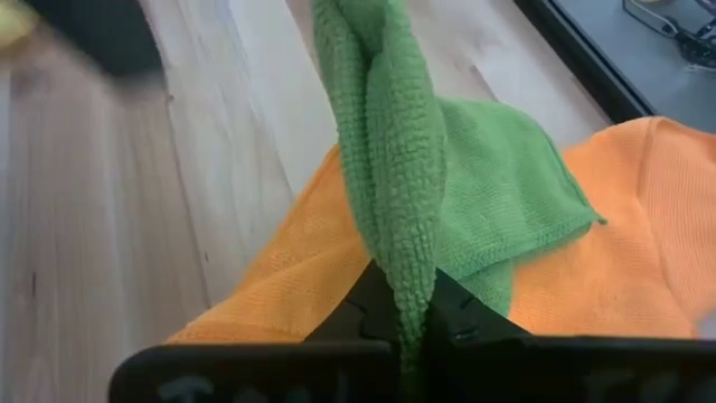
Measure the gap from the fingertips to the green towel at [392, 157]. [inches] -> 1.6 in.
